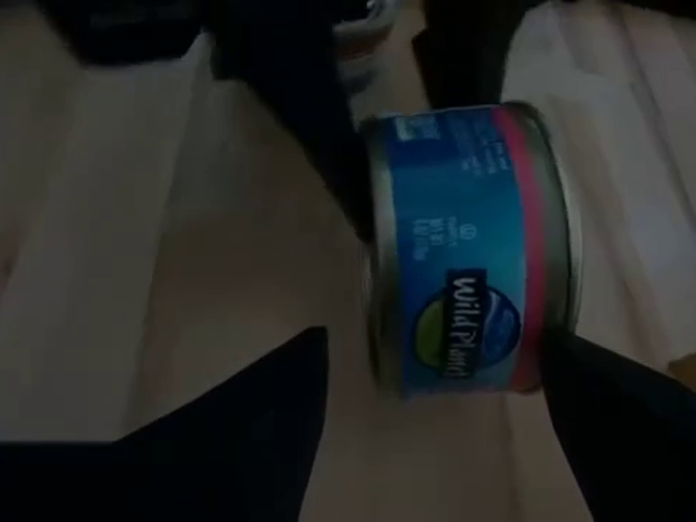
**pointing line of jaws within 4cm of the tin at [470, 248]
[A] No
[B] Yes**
B

